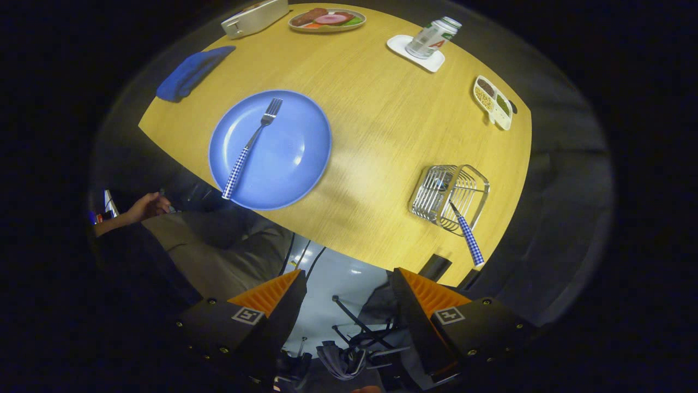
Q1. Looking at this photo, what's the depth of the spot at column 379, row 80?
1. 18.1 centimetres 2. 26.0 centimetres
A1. 2

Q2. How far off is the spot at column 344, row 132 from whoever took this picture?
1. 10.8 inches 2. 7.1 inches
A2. 1

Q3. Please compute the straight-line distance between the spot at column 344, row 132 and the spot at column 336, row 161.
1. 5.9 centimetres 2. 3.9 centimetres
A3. 1

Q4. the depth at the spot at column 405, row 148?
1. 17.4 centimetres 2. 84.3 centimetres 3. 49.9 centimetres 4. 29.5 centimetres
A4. 4

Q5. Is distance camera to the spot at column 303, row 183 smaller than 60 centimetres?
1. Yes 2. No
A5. 1

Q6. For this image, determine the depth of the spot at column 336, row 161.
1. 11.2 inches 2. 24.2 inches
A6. 1

